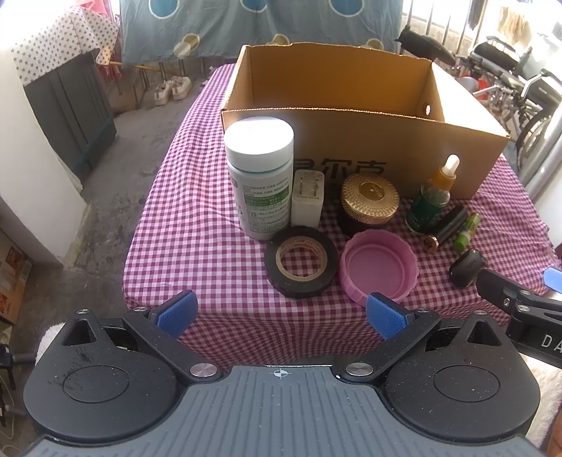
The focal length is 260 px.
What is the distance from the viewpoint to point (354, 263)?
0.22 metres

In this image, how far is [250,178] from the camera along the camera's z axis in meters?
0.18

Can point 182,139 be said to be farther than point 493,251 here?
Yes

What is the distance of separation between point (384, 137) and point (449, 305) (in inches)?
6.38

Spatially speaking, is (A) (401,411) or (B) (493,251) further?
(B) (493,251)

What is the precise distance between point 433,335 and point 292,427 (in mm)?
64

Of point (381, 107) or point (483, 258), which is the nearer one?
point (483, 258)

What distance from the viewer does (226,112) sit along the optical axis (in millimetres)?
182

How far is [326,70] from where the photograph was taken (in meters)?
0.33

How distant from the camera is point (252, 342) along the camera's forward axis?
0.24 metres

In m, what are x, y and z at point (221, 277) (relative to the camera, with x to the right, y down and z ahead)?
(-0.052, 0.039, 0.219)

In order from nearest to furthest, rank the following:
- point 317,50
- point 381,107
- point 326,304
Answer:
1. point 326,304
2. point 317,50
3. point 381,107

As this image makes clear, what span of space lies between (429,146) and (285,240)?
0.519ft

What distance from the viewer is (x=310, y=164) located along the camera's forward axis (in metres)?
0.23

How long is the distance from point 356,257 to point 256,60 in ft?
0.97

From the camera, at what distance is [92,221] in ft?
2.59

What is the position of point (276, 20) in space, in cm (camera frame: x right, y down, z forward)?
(-2.9, -114.5, 109.8)

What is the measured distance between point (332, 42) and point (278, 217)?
1479 millimetres

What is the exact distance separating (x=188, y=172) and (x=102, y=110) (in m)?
1.07

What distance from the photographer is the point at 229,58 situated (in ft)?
4.23

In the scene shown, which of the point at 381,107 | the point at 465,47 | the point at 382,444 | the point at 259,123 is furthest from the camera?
the point at 465,47

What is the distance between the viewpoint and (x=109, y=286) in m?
0.66

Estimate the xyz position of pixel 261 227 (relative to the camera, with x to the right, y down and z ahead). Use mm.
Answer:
(-17, -3, 222)
